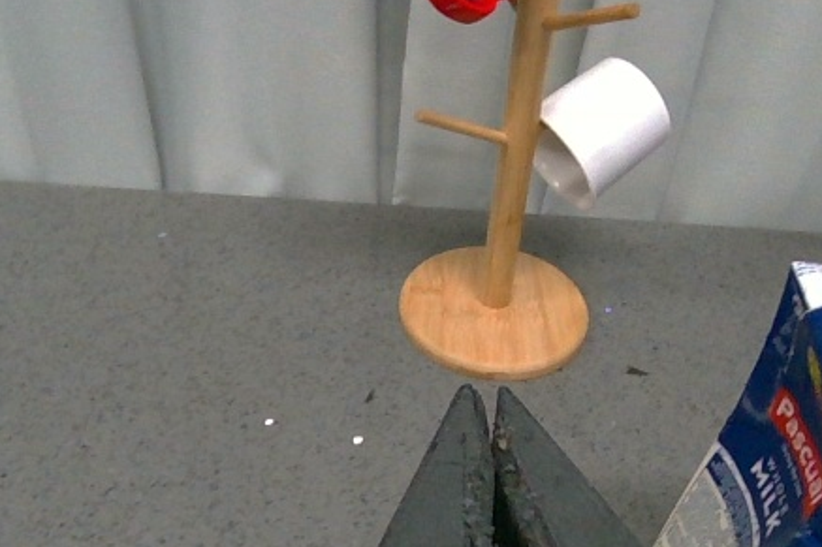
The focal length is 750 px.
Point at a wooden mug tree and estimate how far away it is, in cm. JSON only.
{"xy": [488, 311], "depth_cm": 51.2}
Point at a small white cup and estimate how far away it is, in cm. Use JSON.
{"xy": [604, 119], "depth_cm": 43.3}
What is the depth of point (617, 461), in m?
0.429
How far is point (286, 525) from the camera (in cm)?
38.2
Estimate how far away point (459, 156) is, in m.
0.604
